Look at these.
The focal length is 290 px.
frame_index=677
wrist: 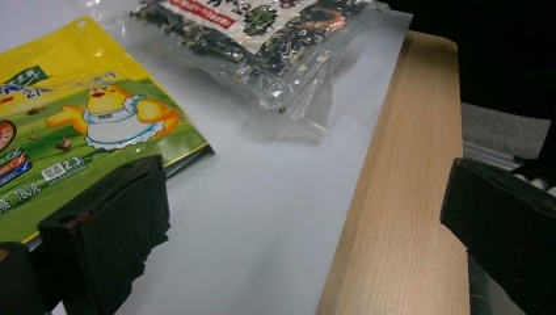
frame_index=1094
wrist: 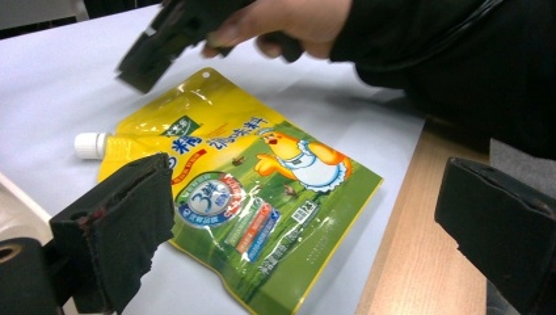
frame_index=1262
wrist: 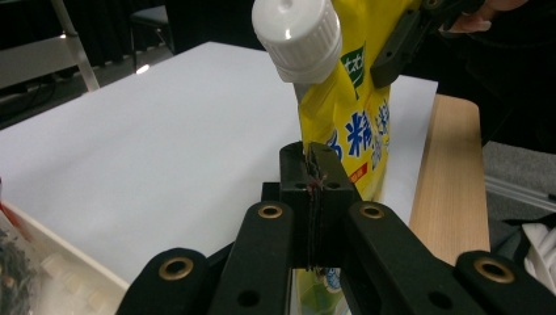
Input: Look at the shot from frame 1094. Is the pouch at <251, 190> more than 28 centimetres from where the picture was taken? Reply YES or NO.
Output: NO.
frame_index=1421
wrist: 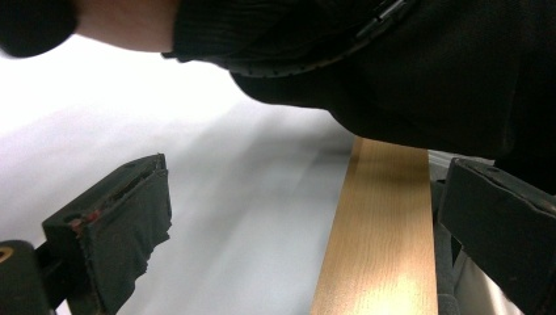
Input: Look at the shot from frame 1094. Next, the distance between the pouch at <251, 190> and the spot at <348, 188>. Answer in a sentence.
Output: My estimate is 6.3 centimetres.
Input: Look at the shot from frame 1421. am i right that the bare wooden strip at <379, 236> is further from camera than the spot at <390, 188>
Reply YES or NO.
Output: NO.
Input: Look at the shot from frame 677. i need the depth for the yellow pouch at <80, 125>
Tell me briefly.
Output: 16.8 centimetres.
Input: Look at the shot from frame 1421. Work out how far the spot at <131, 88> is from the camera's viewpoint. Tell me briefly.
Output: Somewhere near 28.6 centimetres.
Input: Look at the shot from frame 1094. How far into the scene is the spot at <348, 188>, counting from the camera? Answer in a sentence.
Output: That's 18.6 centimetres.
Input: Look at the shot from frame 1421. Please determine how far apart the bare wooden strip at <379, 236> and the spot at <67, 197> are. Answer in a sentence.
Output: They're about 21.4 centimetres apart.
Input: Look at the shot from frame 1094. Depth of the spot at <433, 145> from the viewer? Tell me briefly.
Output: 30.4 centimetres or so.
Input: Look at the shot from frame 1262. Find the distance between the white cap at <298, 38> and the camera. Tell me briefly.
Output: Close to 8.1 centimetres.
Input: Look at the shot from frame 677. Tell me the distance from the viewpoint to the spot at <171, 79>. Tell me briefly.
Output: Estimated at 25.1 centimetres.
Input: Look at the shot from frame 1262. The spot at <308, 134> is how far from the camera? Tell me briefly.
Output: Around 11.5 centimetres.
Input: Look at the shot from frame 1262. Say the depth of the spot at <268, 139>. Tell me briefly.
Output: Estimated at 35.9 centimetres.
